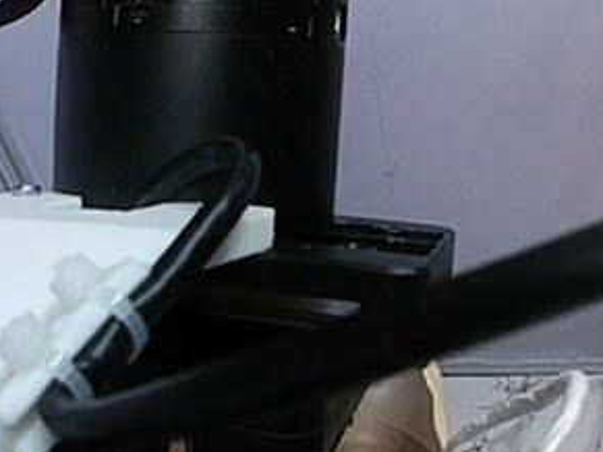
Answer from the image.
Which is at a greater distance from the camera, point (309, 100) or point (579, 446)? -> point (579, 446)
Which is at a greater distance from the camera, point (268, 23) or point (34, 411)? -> point (268, 23)
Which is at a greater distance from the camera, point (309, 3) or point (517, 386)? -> point (517, 386)
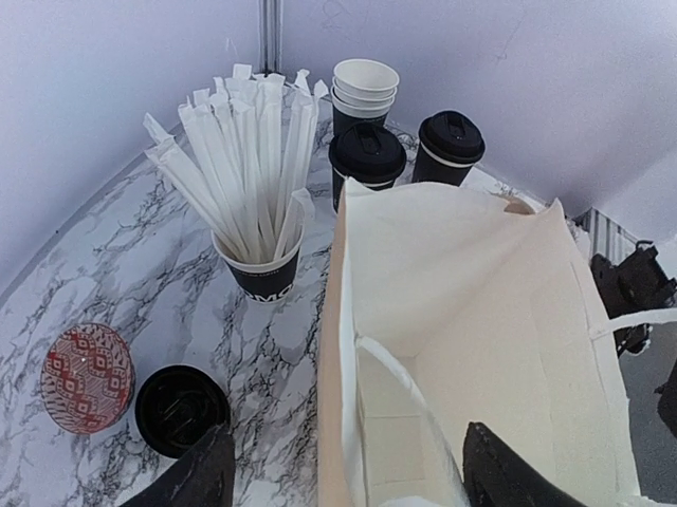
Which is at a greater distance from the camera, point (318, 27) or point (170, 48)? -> point (318, 27)
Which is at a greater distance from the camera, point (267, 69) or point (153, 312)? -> point (267, 69)
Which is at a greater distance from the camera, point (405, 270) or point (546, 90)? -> point (546, 90)
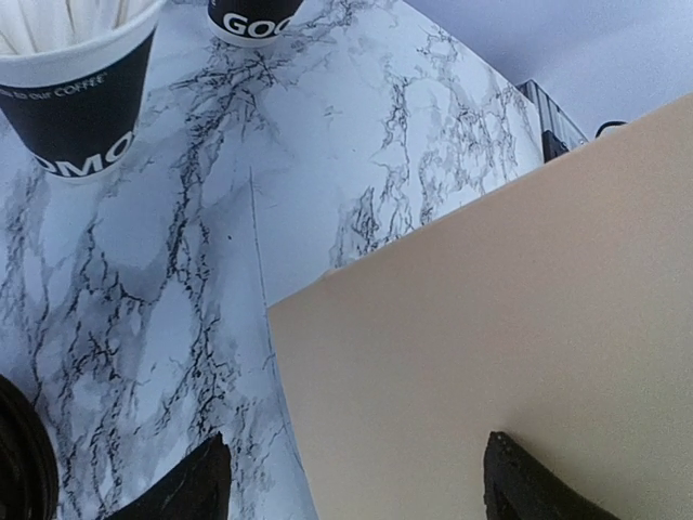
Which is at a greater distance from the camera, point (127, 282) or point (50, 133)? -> point (127, 282)
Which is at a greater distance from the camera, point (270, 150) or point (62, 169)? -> point (270, 150)
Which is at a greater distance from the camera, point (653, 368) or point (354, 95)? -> point (354, 95)
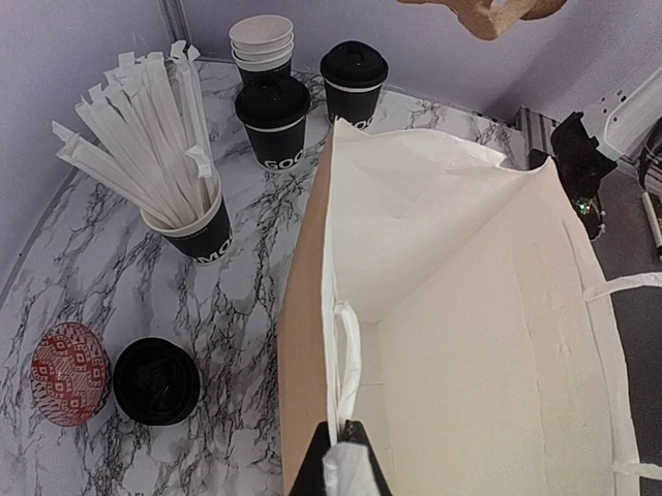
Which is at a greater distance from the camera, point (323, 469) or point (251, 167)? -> point (251, 167)
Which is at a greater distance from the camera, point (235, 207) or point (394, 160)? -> point (235, 207)
